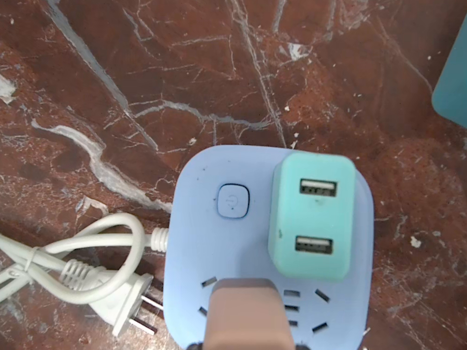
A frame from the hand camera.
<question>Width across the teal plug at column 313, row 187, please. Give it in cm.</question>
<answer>around 2.7 cm</answer>
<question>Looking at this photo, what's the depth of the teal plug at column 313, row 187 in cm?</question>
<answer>around 10.7 cm</answer>
